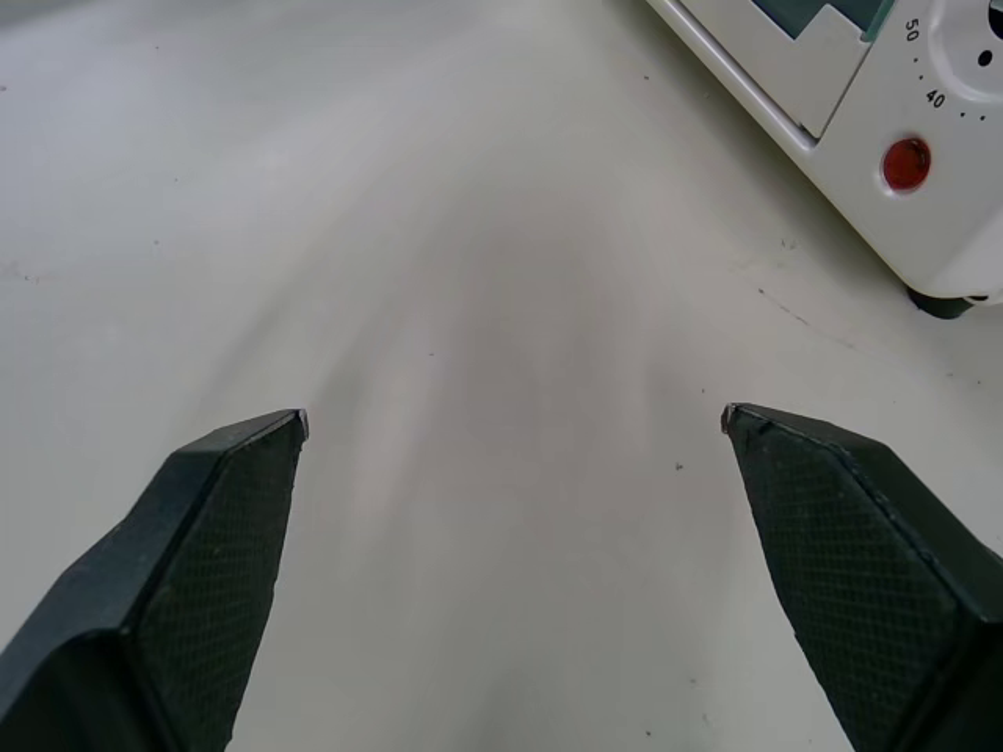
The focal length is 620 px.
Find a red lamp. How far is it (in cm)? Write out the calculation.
Position in the image: (908, 162)
Opposite edges: (906, 138), (906, 191)
Span in the image = 191 − 138 = 53 px
Real span ≈ 1.2 cm
Depth = focal length × real span / span in the image = 620 × 1.2 / 53 = 14.0 cm
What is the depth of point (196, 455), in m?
0.073
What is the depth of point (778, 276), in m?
0.172
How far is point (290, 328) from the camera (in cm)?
15.8
